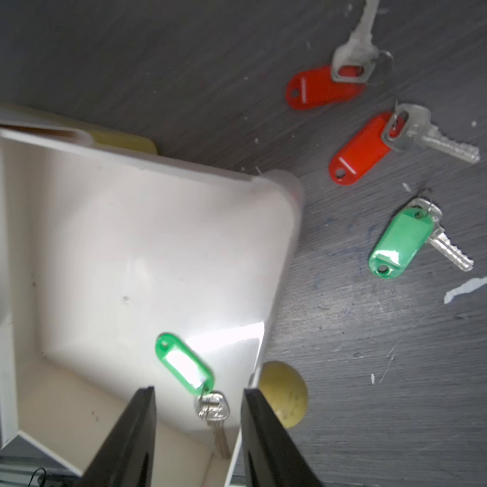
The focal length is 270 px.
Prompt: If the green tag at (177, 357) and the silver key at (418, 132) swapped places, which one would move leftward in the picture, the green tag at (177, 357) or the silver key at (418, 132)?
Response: The silver key.

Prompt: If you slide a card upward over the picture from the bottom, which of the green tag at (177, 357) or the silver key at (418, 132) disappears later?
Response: The silver key.

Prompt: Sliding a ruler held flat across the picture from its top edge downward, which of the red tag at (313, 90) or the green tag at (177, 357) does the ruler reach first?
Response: The red tag.

